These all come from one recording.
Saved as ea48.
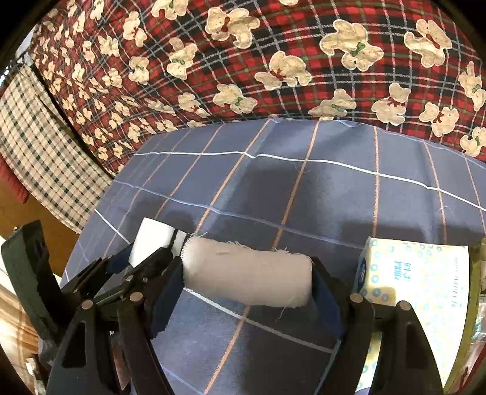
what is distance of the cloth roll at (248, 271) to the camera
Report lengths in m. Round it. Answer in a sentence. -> The cloth roll at (248, 271) is at a depth of 0.10 m.
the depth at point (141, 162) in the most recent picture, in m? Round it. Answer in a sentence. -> The photo places point (141, 162) in the most recent picture at a depth of 0.39 m.
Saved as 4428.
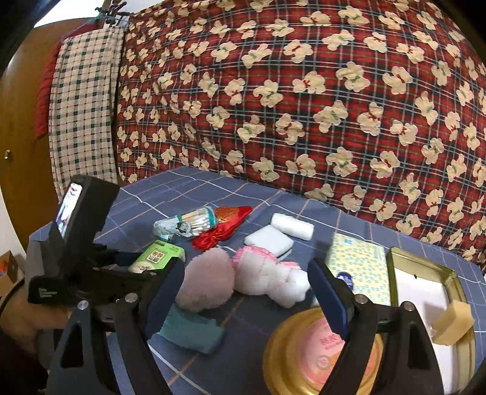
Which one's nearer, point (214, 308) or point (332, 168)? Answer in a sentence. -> For point (214, 308) versus point (332, 168), closer to the camera is point (214, 308).
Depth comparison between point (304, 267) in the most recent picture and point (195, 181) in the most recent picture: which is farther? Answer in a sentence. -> Of point (304, 267) in the most recent picture and point (195, 181) in the most recent picture, the camera is farther from point (195, 181) in the most recent picture.
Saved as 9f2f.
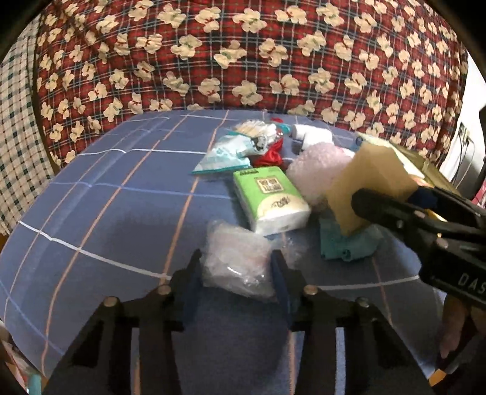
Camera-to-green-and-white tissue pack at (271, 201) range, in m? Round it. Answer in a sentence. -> The camera sees the green-and-white tissue pack at (271, 201) at a depth of 0.15 m.
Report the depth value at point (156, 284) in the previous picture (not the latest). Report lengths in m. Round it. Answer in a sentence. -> Relative to the camera, point (156, 284) in the previous picture (not the latest) sits at a depth of 0.08 m.
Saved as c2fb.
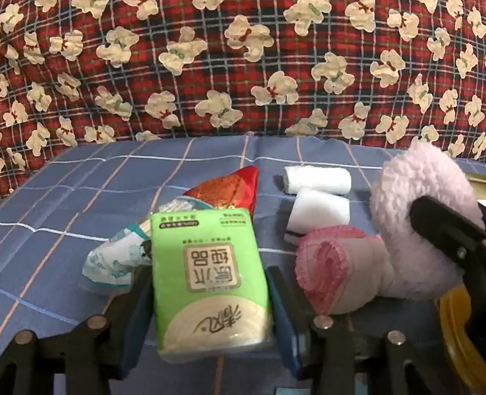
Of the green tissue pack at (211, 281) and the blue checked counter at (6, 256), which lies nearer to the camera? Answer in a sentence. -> Of the blue checked counter at (6, 256) and the green tissue pack at (211, 281), the one nearer the lens is the green tissue pack.
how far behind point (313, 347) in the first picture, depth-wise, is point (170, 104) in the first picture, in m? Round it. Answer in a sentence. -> Behind point (313, 347) in the first picture, at a greater camera distance, sits point (170, 104) in the first picture, by 0.21 m.
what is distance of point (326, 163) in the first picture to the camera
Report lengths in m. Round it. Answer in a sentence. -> The estimated depth of point (326, 163) in the first picture from the camera is 0.20 m.
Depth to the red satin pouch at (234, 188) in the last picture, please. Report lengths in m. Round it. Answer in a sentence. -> The estimated depth of the red satin pouch at (234, 188) in the last picture from the camera is 0.23 m.
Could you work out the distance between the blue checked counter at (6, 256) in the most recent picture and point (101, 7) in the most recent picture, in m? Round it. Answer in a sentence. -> The 3D distance between the blue checked counter at (6, 256) in the most recent picture and point (101, 7) in the most recent picture comes to 0.39 m.
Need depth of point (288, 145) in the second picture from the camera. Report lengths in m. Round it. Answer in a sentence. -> The distance from the camera to point (288, 145) in the second picture is 0.43 m.
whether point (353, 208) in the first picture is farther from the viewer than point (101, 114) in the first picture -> No
